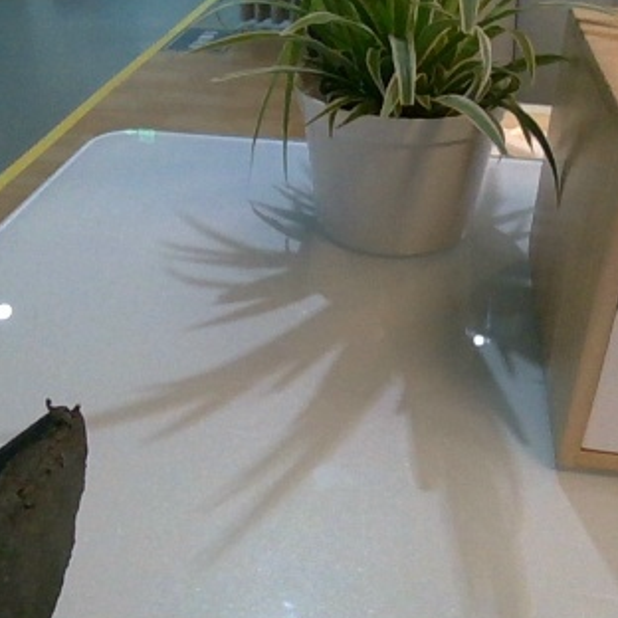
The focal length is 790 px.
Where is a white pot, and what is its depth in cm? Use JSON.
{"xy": [397, 179], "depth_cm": 62.4}
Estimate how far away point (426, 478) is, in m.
0.463
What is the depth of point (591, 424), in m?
0.440
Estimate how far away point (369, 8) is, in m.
0.575
